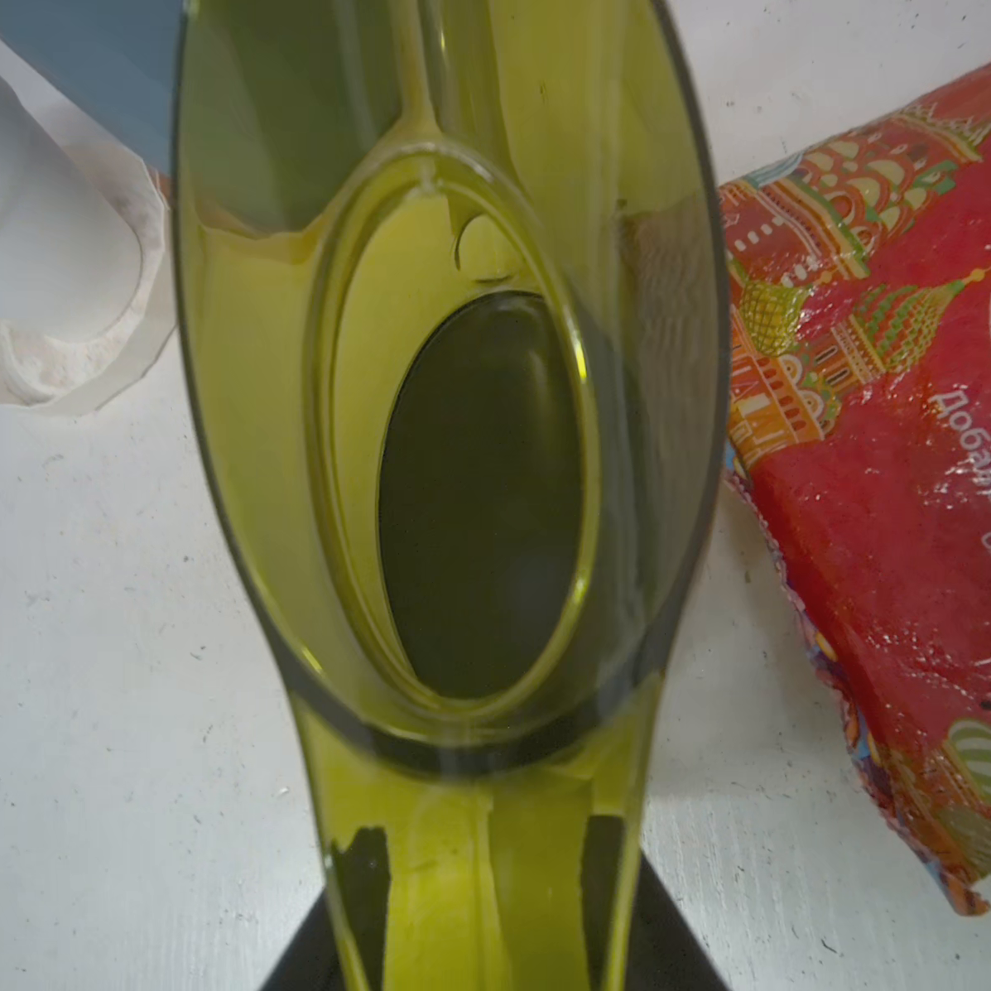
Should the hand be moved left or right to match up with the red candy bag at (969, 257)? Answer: Right, judging by the image.
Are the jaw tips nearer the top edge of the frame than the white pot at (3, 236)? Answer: No.
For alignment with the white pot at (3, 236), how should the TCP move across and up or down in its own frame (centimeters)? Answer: In the end effector's frame, pointing the fingers straight at the white pot at (3, 236) calls for a shift of 17.2 cm to the left and 8.3 cm up.
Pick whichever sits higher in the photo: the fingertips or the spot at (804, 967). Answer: In the photo, the fingertips appear higher than the spot at (804, 967).
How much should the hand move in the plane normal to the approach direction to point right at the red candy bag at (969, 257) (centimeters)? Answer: Shift 13.3 cm to the right and 8.0 cm up.
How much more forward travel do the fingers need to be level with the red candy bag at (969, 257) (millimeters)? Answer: Approx. 95 mm.
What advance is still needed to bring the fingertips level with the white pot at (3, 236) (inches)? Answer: About 6.7 in, forward only.
